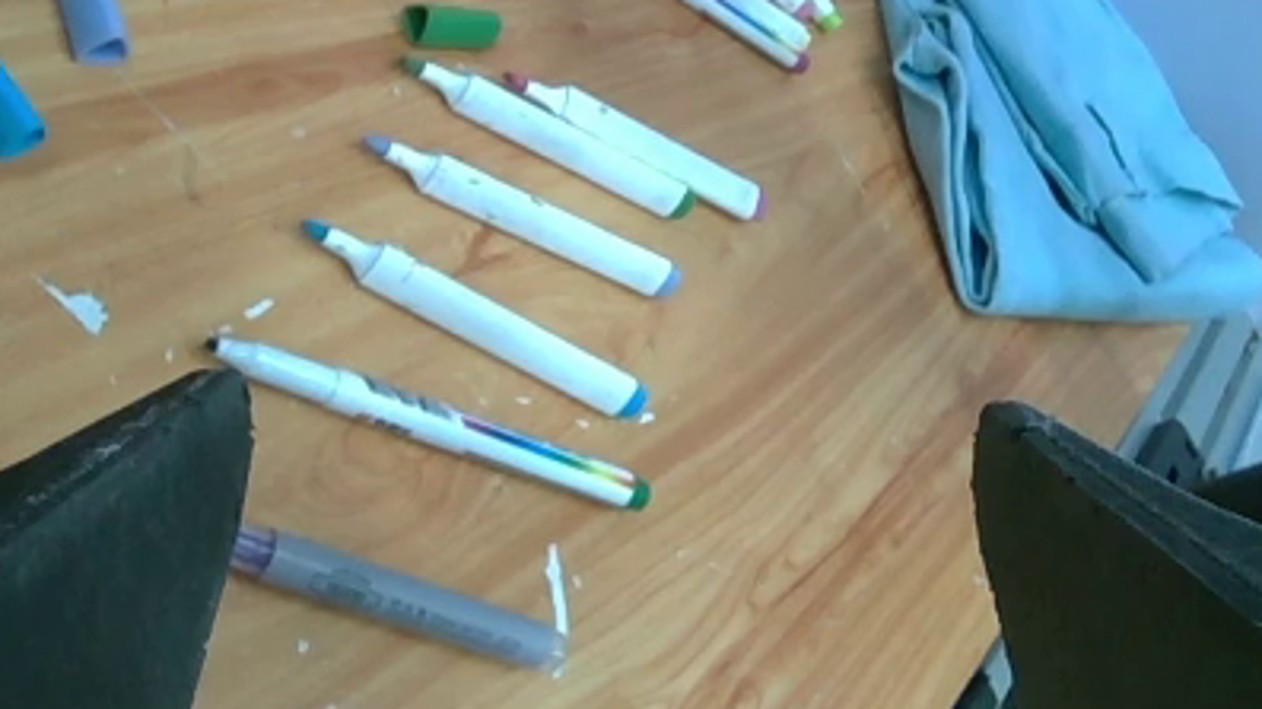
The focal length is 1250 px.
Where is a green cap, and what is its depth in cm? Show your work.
Pixel: (433, 23)
Edges: (404, 23), (499, 31)
Span in pixels = sqrt((499 - 404)**2 + (31 - 23)**2) = 95 px
Real span ~ 2.9 cm
Distance from the camera = focal length * real span / span in pixels = 1250 * 2.9 / 95 = 38.2 cm
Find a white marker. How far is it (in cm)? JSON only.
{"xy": [446, 179], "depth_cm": 34.4}
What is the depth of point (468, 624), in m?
0.286
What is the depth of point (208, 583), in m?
0.136
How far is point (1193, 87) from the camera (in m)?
0.771
